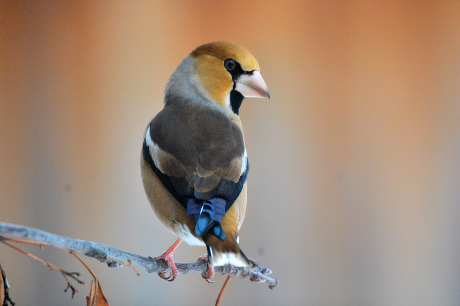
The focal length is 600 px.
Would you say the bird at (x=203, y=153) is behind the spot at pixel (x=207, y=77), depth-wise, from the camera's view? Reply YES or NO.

NO

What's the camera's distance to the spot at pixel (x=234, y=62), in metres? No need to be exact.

roughly 0.46 metres

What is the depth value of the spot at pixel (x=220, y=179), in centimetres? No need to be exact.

roughly 39 centimetres

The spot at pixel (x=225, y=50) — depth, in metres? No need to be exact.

roughly 0.46 metres

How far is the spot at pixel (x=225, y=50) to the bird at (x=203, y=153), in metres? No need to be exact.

roughly 0.10 metres

